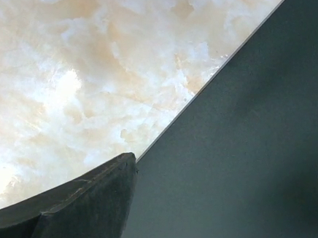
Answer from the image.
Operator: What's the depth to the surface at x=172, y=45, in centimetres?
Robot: roughly 18.0 centimetres
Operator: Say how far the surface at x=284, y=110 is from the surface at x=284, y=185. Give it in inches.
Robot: roughly 2.7 inches
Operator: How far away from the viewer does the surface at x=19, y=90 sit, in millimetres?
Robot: roughly 186 millimetres
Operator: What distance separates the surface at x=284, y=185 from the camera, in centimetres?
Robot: roughly 23.8 centimetres
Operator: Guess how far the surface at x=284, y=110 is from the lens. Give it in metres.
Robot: roughly 0.206 metres
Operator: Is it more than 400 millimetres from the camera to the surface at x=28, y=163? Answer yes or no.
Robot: no
